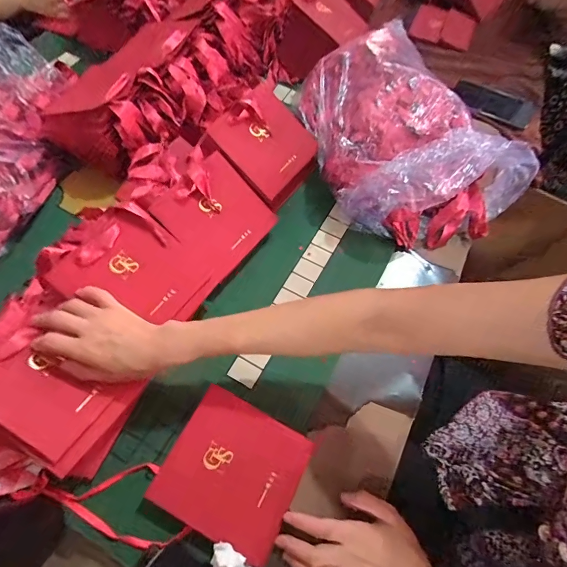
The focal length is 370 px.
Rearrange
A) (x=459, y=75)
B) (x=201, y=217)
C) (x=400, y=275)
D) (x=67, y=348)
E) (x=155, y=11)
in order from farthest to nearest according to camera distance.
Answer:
(x=459, y=75), (x=155, y=11), (x=400, y=275), (x=201, y=217), (x=67, y=348)

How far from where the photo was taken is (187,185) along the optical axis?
51.2cm

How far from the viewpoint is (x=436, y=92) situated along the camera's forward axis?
555 mm

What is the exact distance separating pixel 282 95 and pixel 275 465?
655 millimetres

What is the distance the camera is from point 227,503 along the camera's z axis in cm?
41.9

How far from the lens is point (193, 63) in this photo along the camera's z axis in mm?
625

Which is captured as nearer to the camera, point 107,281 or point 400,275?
point 107,281

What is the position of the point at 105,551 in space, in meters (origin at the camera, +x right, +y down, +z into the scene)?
(-0.200, 0.300, 0.412)

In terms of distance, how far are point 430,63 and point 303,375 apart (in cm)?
69.4

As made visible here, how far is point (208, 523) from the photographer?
408 mm

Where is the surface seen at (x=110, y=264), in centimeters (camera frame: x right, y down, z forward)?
(-21.4, -2.4, 45.9)

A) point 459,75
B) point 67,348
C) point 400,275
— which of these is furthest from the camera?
point 459,75

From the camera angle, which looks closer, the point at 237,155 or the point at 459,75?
the point at 237,155

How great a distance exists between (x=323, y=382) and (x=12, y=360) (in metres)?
0.38

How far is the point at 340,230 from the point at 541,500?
1.422 feet

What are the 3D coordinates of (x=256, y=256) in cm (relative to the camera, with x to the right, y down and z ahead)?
(-4.2, -4.1, 56.7)

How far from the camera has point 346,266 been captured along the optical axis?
1.923ft

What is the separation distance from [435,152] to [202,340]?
1.331ft

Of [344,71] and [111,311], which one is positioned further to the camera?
[344,71]

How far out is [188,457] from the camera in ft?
1.40

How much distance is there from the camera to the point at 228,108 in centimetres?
55.2

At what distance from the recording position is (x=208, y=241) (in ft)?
1.72

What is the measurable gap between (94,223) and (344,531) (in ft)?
1.53
